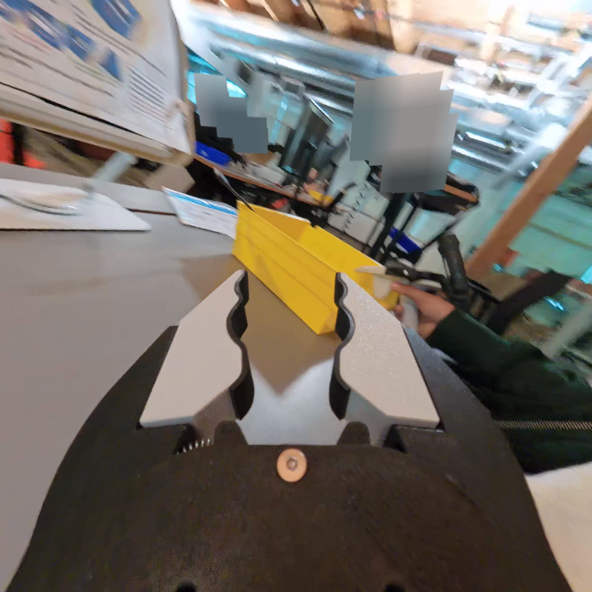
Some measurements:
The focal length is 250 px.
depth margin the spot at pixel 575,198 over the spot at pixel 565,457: 410.6 centimetres
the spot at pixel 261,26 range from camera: 468.6 centimetres
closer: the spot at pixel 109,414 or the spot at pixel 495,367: the spot at pixel 109,414
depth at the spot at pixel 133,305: 26.9 centimetres
